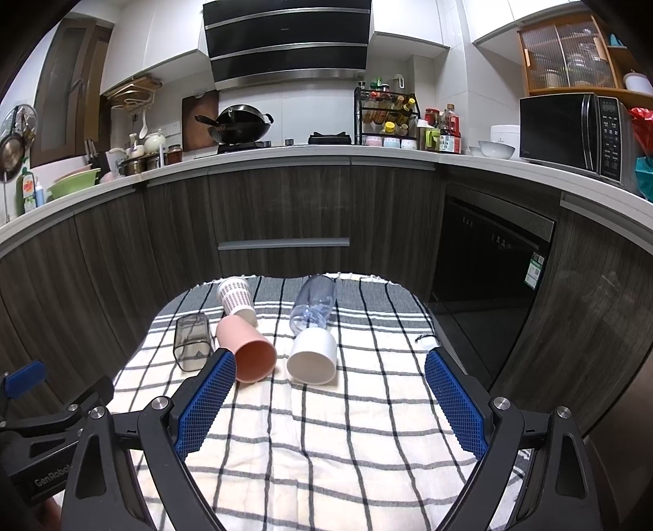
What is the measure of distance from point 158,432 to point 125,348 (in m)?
1.146

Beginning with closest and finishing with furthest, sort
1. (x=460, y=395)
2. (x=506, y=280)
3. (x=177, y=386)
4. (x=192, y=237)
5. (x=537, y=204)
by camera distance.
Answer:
(x=460, y=395) < (x=177, y=386) < (x=537, y=204) < (x=506, y=280) < (x=192, y=237)

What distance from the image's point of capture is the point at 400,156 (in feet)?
2.862

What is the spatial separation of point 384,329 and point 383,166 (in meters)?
0.723

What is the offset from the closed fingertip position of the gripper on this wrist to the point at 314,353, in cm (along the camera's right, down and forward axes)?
(-2.1, 5.7, 18.6)

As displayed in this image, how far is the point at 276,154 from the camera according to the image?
0.860 meters

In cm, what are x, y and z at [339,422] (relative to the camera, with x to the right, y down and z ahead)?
(1.1, 17.9, 28.2)

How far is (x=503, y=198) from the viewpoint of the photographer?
561 millimetres

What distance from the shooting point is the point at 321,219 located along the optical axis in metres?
1.016

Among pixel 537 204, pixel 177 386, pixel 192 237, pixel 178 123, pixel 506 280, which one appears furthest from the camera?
pixel 178 123

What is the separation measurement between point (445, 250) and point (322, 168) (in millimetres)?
609

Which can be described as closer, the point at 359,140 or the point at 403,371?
the point at 403,371

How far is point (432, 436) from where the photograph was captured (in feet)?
0.821

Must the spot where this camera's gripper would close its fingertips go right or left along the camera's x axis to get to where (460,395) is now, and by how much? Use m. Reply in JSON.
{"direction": "right", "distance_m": 0.045}

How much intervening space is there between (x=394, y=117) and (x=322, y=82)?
19.47 inches

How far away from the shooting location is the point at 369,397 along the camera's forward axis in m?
0.318

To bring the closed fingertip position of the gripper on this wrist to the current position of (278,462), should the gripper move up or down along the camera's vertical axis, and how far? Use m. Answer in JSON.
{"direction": "down", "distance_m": 0.169}

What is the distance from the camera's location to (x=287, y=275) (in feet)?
3.694

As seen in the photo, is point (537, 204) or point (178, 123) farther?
point (178, 123)

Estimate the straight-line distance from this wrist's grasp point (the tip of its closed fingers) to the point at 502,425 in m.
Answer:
0.091

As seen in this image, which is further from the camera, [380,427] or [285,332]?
[285,332]

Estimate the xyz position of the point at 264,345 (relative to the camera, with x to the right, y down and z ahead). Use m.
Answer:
(-0.097, 0.095, 0.354)

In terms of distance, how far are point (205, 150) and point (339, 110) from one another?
2.856 feet

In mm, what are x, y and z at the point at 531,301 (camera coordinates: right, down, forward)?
(500, 50, 477)

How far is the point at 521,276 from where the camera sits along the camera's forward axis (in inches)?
20.30

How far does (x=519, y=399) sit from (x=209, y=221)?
1303 millimetres

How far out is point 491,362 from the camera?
644 mm
